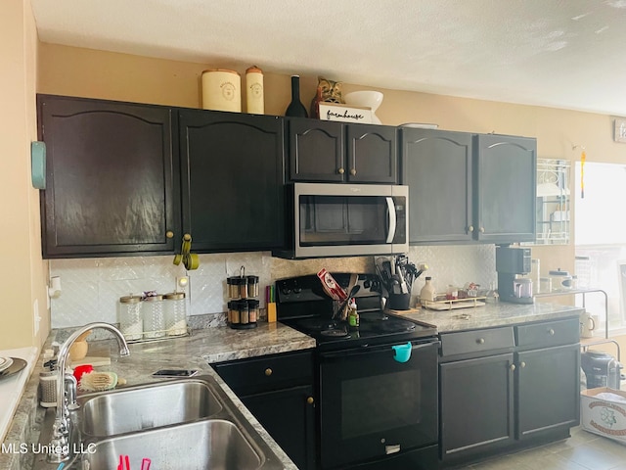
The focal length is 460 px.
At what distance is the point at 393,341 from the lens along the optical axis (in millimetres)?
2553

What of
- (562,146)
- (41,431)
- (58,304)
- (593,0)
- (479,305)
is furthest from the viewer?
(562,146)

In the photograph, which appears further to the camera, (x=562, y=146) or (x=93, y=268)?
(x=562, y=146)

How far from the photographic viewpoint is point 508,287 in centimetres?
346

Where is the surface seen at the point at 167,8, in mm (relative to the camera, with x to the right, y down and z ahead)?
(-654, -1020, 2057)

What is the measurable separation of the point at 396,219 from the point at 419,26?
108 centimetres

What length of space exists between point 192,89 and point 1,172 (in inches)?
50.4

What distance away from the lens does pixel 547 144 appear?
4.00 m

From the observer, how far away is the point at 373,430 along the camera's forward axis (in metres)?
2.50

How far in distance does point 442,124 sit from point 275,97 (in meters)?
1.37

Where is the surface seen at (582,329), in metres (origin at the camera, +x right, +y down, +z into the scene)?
(2.33, 0.82, 3.95)

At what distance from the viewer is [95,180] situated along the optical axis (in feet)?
7.27

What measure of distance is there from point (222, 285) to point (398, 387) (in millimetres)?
1203

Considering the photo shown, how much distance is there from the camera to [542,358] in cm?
308

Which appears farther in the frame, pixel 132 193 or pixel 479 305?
pixel 479 305

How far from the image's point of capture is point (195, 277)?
2.76m

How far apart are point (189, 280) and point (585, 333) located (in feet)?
11.0

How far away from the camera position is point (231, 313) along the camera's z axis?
2.71 m

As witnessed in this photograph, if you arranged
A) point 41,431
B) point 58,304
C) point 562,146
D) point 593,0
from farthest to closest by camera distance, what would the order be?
point 562,146
point 58,304
point 593,0
point 41,431

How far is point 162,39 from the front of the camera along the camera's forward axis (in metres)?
2.40

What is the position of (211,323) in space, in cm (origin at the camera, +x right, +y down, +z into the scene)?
(-61, 54, 277)

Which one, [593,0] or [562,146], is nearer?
[593,0]

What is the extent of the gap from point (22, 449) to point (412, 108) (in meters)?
3.09
